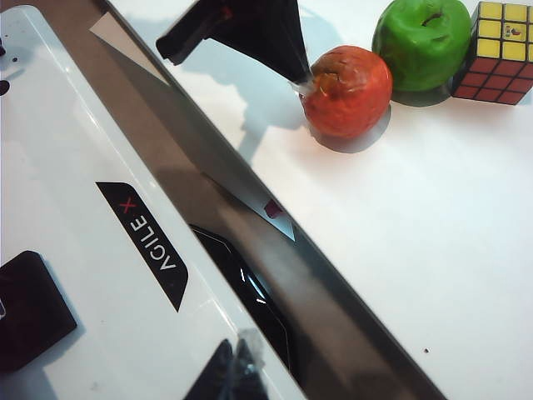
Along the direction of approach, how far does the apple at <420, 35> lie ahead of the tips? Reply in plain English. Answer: The approach depth from the fingertips to the apple at <420, 35> is about 26.1 cm.
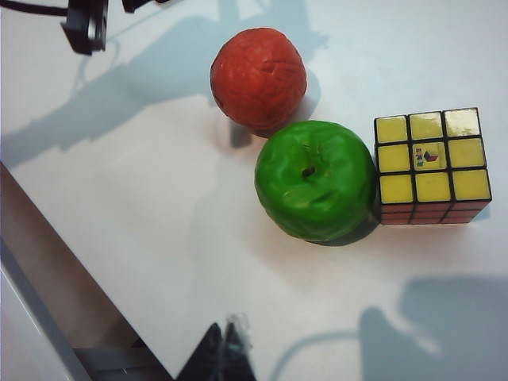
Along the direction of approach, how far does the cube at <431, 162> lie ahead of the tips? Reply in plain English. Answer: The approach depth from the fingertips to the cube at <431, 162> is about 12.4 cm.
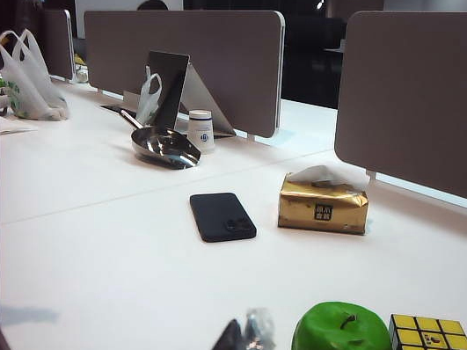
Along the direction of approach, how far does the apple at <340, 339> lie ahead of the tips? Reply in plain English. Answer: The approach depth from the fingertips to the apple at <340, 339> is about 12.4 cm.
